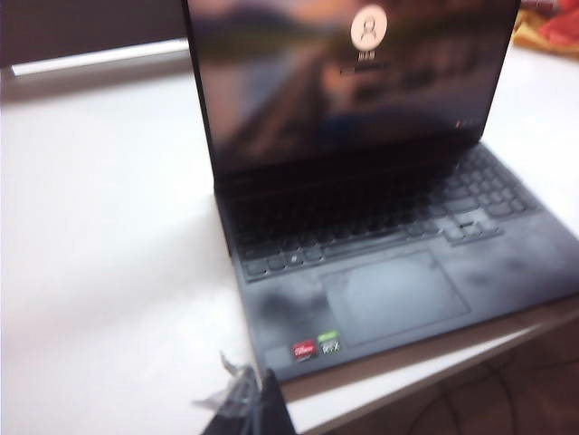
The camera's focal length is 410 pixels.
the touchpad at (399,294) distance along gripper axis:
0.239 meters
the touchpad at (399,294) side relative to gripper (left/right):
right
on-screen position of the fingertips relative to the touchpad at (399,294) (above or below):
below
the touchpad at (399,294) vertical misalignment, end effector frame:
down 0.170 meters
